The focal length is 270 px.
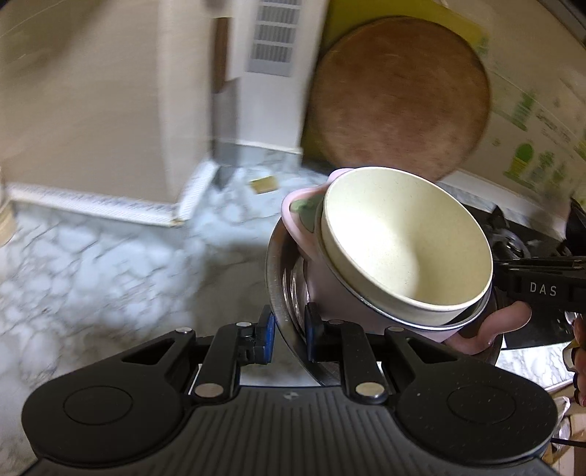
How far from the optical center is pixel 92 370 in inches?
2.24

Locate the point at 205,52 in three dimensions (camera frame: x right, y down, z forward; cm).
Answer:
(-11.2, -25.4, 28.6)

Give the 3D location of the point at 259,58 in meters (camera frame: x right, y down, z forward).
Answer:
(-0.053, -0.322, 0.394)

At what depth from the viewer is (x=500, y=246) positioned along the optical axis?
46.0cm

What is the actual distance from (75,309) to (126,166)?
0.202 metres

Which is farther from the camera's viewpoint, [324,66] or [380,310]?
[324,66]

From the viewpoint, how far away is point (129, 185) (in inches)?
12.31

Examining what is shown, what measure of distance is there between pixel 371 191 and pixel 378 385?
13.2cm

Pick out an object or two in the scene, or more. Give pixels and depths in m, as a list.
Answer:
- small tan block [263, 183]: 0.504 m
- steel plate [278, 278]: 0.151 m
- cream bowl [402, 242]: 0.175 m

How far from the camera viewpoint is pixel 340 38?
0.348 metres

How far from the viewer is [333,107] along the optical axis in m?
0.439

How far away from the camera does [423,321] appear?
4.58 inches

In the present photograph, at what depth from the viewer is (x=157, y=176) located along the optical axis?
30.2cm

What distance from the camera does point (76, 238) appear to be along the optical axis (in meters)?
0.352

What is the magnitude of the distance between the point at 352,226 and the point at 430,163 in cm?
47.1

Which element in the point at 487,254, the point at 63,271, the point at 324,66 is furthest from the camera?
the point at 324,66

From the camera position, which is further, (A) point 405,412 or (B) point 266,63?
(B) point 266,63

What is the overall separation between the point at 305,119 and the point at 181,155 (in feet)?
0.855
